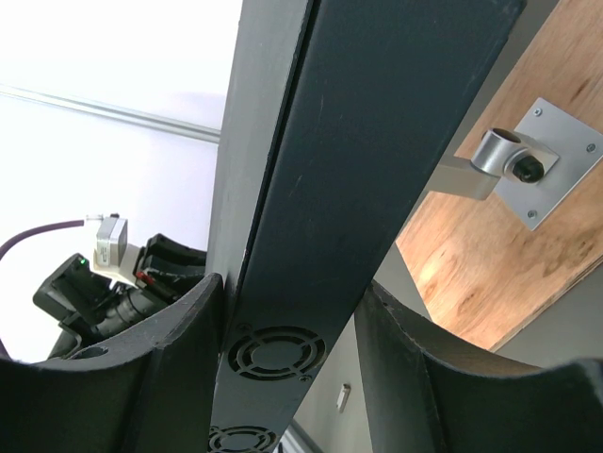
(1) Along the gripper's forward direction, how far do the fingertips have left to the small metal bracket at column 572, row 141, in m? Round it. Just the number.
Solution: 0.20
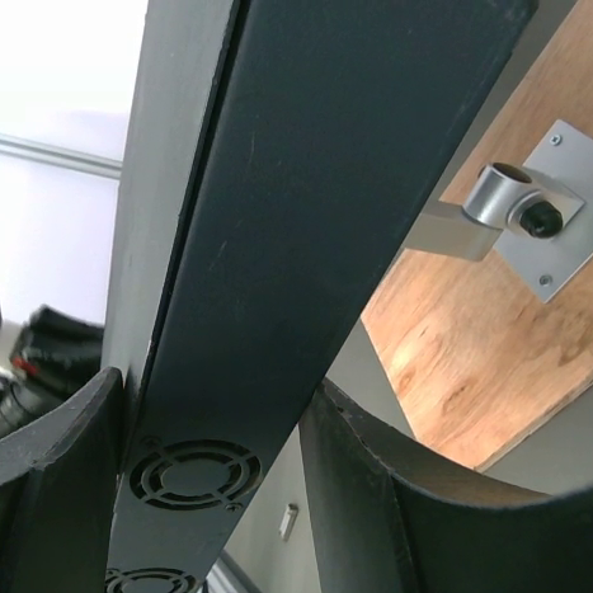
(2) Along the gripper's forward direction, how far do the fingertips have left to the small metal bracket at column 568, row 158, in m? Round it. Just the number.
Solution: 0.23
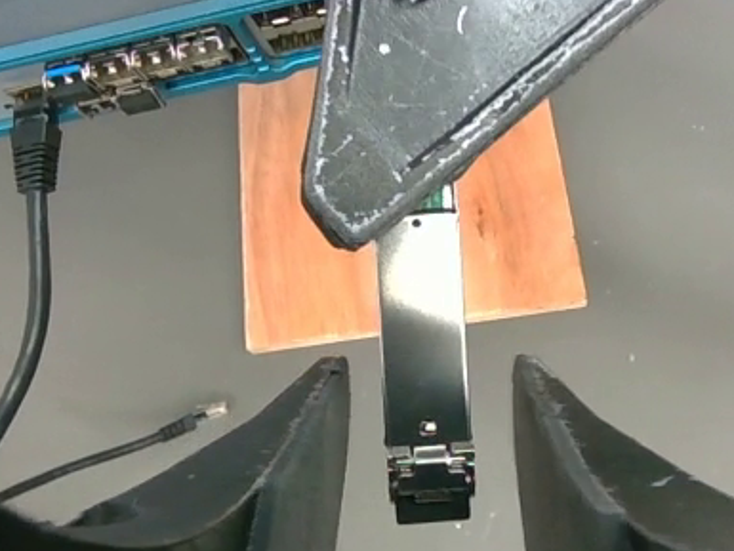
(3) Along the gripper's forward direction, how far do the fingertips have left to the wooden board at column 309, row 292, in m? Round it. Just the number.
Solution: 0.23
